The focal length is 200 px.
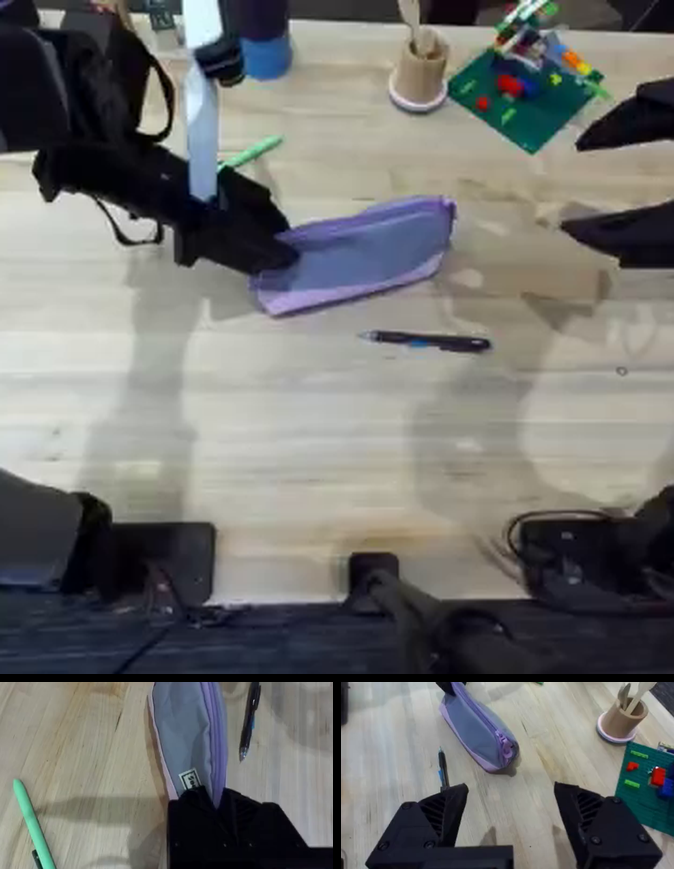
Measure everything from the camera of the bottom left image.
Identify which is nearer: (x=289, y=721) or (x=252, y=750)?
(x=252, y=750)

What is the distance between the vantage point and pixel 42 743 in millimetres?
242

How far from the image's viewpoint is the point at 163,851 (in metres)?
0.242

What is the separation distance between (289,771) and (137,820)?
0.797ft

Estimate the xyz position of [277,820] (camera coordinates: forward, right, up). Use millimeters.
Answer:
(117, 65, -27)

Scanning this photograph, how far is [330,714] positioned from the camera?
1.156 feet

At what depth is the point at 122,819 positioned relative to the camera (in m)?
0.241

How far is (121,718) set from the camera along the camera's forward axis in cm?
27.1

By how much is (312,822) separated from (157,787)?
0.237 meters

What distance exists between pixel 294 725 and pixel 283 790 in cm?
11.5

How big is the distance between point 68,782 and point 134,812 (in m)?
0.088

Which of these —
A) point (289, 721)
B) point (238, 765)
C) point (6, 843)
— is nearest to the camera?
point (6, 843)

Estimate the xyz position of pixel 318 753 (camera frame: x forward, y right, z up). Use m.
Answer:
(0.327, 0.247, 0.035)

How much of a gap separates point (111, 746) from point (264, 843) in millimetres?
214

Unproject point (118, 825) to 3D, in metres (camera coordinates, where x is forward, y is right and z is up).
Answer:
(0.238, -0.058, -0.061)

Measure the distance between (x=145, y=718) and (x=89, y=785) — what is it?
0.119m

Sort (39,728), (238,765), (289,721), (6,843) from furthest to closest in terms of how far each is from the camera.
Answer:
(289,721) > (238,765) > (39,728) > (6,843)

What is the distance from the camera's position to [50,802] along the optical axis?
22.9 cm

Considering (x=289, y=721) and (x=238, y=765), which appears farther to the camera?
(x=289, y=721)

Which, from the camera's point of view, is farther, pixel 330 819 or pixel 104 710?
pixel 330 819

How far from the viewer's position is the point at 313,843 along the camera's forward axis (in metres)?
0.287

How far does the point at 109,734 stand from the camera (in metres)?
0.262

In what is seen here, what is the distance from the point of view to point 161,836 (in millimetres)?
246
